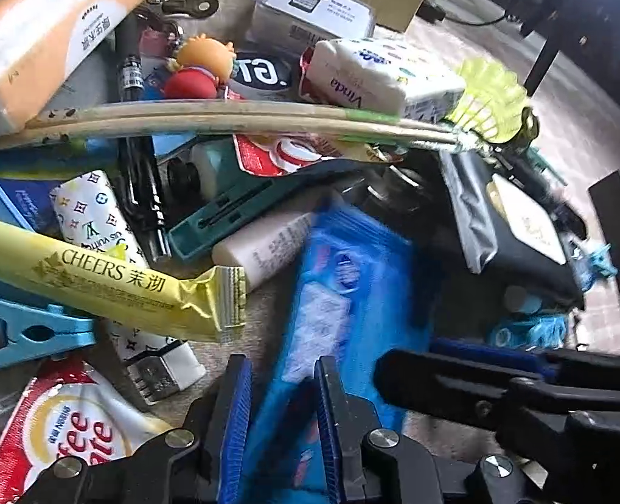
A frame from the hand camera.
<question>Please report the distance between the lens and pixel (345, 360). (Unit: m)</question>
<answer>Pixel (345, 360) sits about 0.130 m away.</answer>
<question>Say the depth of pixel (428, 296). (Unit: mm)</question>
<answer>It's about 156 mm away.</answer>
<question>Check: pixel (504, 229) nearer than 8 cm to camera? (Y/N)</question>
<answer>N</answer>
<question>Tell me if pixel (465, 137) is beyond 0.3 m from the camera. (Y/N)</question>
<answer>N</answer>
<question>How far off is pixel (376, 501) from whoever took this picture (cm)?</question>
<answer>The depth is 6.3 cm.</answer>
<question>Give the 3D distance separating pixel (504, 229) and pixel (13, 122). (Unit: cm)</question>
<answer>Around 19.9 cm, point to point.</answer>
